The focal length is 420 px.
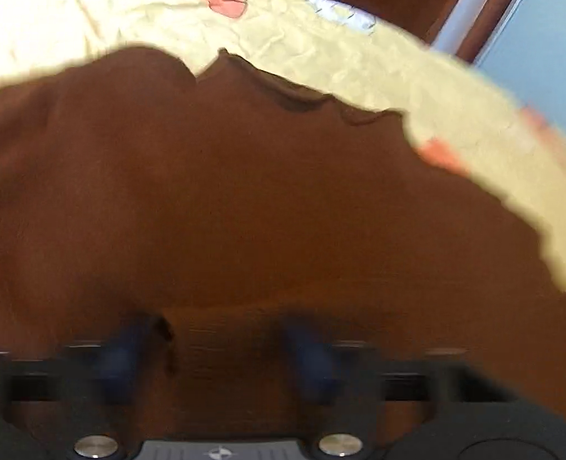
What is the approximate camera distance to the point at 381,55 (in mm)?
455

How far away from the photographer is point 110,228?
16.4 centimetres

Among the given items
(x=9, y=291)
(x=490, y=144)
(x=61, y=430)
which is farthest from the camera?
(x=490, y=144)

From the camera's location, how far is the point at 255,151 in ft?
0.777

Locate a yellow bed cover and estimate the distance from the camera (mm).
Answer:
[59,4], 273 mm

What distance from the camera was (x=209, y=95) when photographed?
0.836 feet

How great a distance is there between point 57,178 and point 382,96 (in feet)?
1.012

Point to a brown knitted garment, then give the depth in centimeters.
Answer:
[226,188], 20.7 centimeters

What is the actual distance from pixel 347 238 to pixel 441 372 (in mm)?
140

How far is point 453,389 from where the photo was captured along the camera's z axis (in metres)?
0.081

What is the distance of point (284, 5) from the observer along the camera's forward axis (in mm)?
448

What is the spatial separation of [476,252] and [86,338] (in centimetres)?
24.4

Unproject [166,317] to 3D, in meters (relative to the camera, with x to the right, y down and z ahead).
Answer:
(-0.040, 0.031, 0.139)

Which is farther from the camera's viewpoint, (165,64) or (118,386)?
(165,64)

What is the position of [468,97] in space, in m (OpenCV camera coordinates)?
(0.254, -0.173, 0.498)

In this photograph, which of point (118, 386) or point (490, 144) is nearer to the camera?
point (118, 386)

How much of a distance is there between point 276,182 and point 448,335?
0.417 ft

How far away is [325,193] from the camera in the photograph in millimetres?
239

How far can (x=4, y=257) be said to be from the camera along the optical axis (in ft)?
0.442
